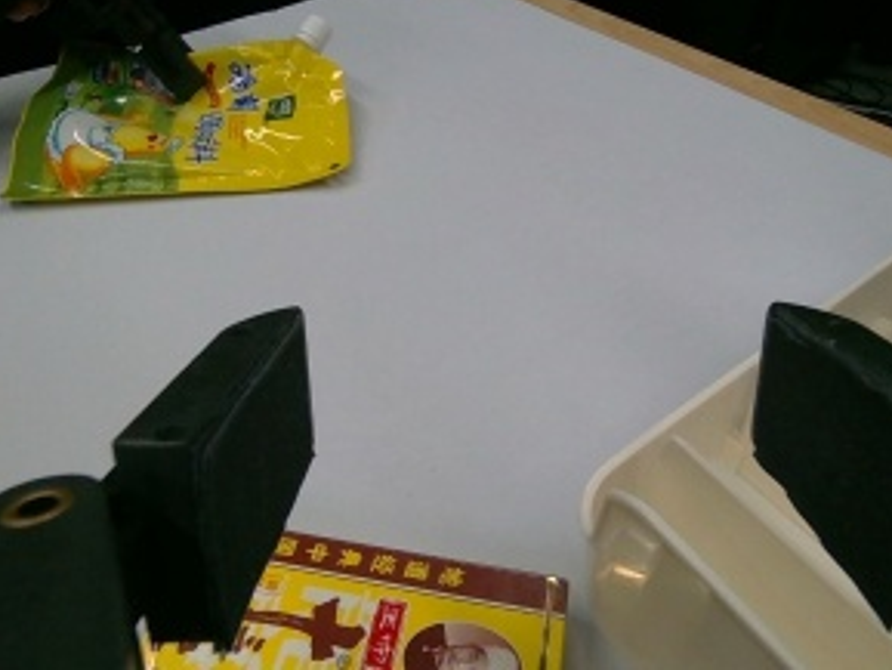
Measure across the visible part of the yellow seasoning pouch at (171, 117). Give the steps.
Real size ≈ 20.0 cm
Edge pixels: (16, 136), (344, 98)
Size in the image = sqrt((344 - 16)^2 + (136 - 98)^2) = 330 px
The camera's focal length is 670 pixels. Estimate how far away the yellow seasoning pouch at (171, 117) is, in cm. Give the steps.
Depth = focal length * real size / size in the image = 670 * 20.0 / 330 = 40.6 cm
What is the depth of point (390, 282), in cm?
33.9
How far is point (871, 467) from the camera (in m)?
0.074
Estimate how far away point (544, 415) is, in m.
0.278
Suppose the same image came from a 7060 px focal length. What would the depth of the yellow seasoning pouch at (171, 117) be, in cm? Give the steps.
Depth = focal length * real size / size in the image = 7060 * 20.0 / 330 = 427.9 cm
